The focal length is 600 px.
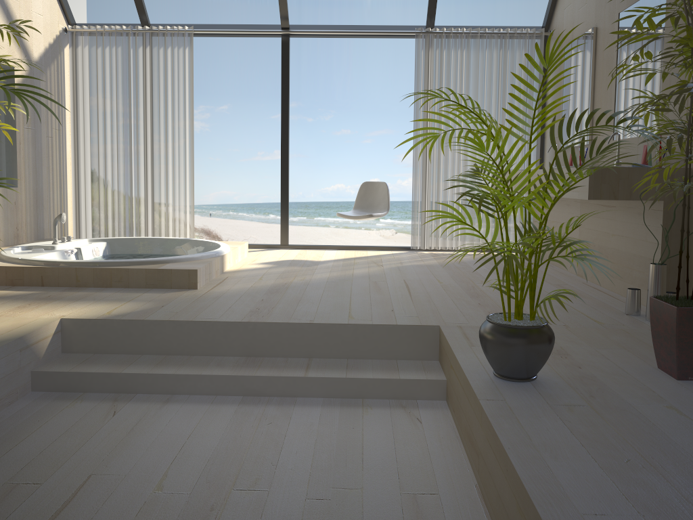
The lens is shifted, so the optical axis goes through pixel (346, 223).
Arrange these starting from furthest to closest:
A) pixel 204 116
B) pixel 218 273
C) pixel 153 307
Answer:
pixel 204 116, pixel 218 273, pixel 153 307

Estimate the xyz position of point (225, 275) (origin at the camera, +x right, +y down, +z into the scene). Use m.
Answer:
(-0.85, 0.37, 4.23)

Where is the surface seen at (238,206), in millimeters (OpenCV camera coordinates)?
(-2844, -453, 15786)

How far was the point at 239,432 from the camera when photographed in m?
2.26

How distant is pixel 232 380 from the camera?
8.62 feet

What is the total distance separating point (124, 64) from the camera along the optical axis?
566cm

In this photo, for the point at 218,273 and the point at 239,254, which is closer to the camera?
the point at 218,273

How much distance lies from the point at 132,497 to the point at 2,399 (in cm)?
101

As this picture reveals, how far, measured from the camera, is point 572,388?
202 centimetres

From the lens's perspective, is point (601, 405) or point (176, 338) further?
point (176, 338)

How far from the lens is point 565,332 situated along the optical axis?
109 inches

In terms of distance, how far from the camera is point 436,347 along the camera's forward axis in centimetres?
287

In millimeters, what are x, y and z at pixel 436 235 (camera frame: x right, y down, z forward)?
(865, 114, 5735)

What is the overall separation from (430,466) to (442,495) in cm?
19

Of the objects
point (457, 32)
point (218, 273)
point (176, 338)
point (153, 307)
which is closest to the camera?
point (176, 338)

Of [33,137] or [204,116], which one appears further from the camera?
[204,116]

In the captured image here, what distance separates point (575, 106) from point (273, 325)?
10.7 ft

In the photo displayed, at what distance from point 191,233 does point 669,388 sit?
4.62 metres

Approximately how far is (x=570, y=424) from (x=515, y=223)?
67cm

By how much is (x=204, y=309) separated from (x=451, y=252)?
3.19 metres

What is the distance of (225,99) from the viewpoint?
1549 centimetres

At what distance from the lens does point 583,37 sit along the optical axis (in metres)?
4.69

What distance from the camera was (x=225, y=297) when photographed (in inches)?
136
